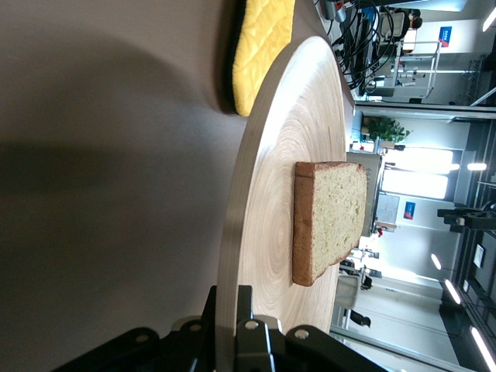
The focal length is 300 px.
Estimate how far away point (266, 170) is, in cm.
20.4
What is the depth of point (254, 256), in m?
0.20
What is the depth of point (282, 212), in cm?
23.6
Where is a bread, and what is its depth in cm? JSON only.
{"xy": [329, 221], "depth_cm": 26.7}
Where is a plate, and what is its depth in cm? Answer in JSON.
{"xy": [279, 194], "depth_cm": 22.9}
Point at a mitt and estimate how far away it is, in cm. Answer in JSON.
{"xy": [260, 46], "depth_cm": 36.1}
